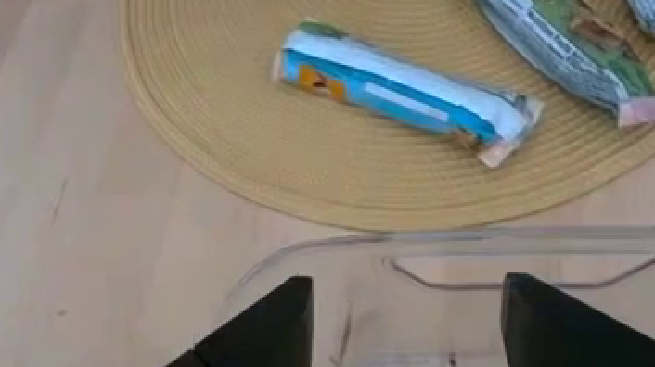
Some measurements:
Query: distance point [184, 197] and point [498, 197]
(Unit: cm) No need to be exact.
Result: approx. 15 cm
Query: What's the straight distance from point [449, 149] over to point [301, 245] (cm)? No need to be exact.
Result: approx. 8 cm
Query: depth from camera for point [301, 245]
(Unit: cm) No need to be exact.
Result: approx. 28 cm
